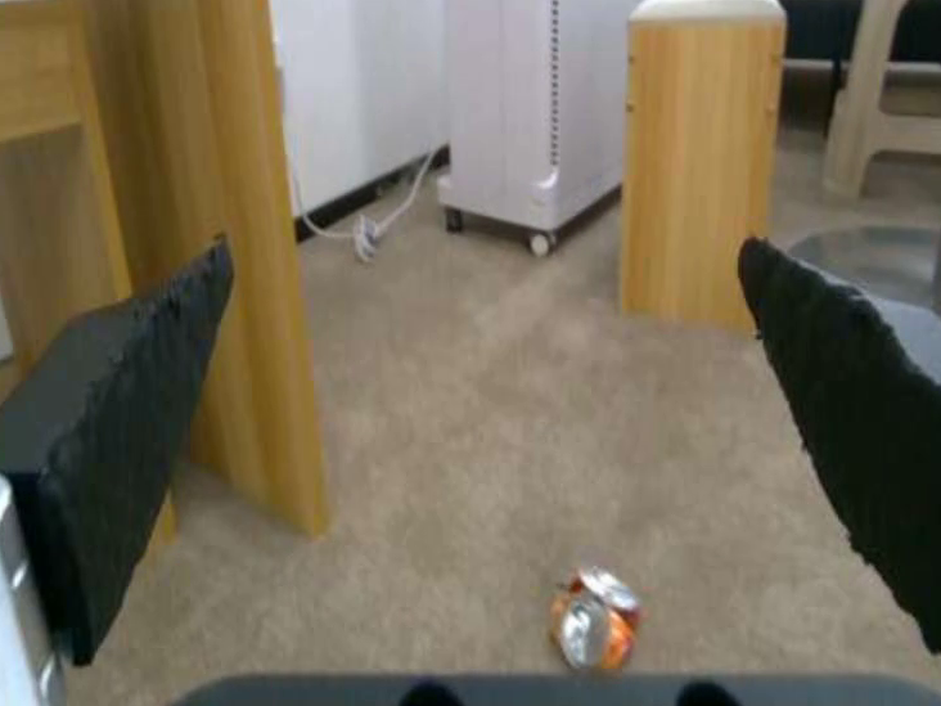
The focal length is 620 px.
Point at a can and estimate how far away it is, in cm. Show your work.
Pixel: (594, 616)
Edges: (553, 619), (640, 619)
Span in pixels = 640 - 553 = 87 px
True span: about 8.4 cm
Distance from the camera = focal length * true span / span in pixels = 620 * 8.4 / 87 = 59.9 cm
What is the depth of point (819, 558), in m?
0.661
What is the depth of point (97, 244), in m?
0.661
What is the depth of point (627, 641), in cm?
58.7
